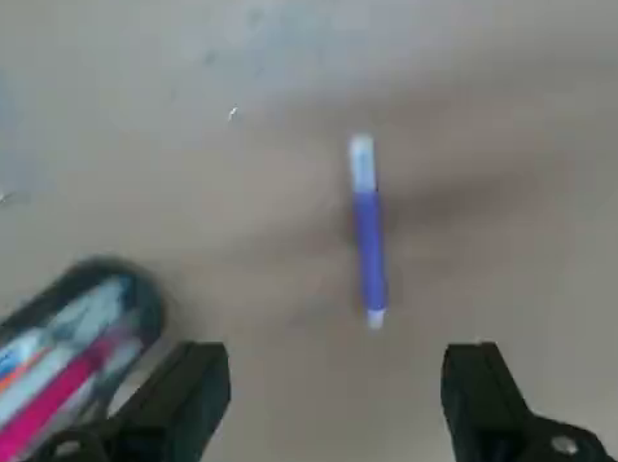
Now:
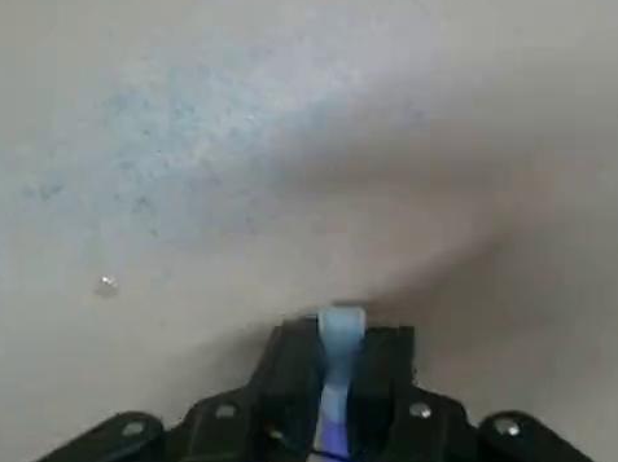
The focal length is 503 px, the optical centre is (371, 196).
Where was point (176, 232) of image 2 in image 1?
[277, 95]
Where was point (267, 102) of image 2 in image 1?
[336, 32]
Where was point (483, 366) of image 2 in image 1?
[429, 190]
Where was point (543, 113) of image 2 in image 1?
[480, 58]
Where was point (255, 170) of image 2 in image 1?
[324, 67]
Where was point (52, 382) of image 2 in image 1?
[199, 168]
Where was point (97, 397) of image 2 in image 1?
[222, 179]
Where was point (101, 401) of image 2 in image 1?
[224, 182]
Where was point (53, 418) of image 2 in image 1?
[197, 188]
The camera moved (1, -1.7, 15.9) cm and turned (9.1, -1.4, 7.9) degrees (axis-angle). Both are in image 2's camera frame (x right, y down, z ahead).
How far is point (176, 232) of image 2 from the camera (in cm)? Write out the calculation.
In image 1: (277, 95)
Lens distortion: small
Without the rotation = (277, 95) rotated by (-9.1, 1.4, -7.9) degrees = (284, 189)
Parallax in x = 284 - 176 = 108 px
Pixels from centre = 284 - 371 = -87 px
Depth = (focal length * move right - pixels from centre * move ahead) / parallax = (503 * 1 - (-87) * 15.9) / 108 = (503 - (-1383.3)) / 108 = 1886.3 / 108 = 17.5 cm
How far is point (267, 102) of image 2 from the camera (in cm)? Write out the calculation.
In image 1: (336, 32)
Lens distortion: small
Without the rotation = (336, 32) rotated by (-9.1, 1.4, -7.9) degrees = (333, 122)
Parallax in x = 333 - 267 = 66 px
Pixels from centre = 333 - 371 = -38 px
Depth = (focal length * move right - pixels from centre * move ahead) / parallax = (503 * 1 - (-38) * 15.9) / 66 = (503 - (-604.2)) / 66 = 1107.2 / 66 = 16.8 cm
